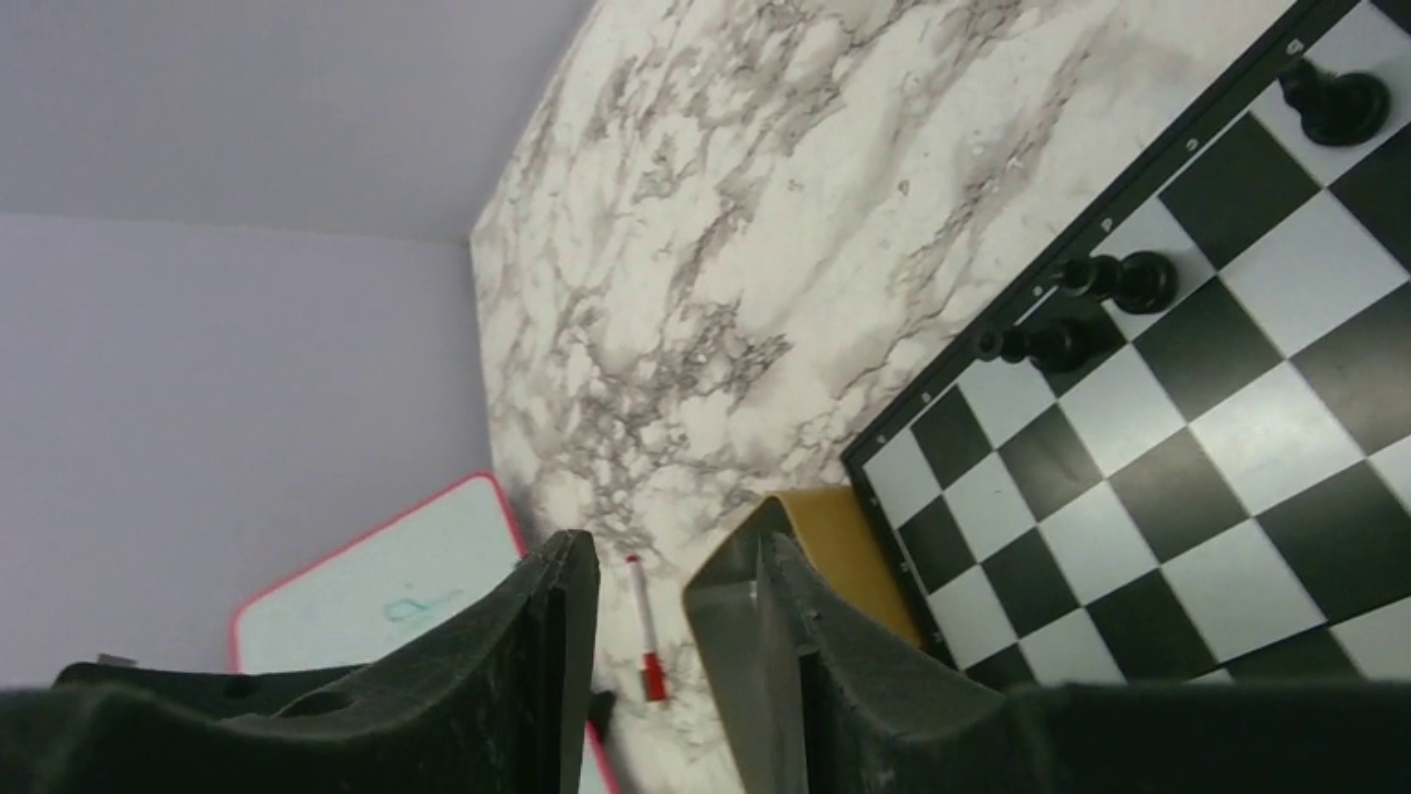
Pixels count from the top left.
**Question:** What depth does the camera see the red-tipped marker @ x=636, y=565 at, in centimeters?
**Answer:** 59.2 cm

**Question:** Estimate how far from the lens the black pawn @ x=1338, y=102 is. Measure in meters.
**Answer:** 0.192 m

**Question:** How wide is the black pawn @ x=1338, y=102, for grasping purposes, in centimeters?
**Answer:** 1.8 cm

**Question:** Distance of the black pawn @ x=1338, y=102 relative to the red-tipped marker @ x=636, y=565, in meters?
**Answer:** 0.480 m

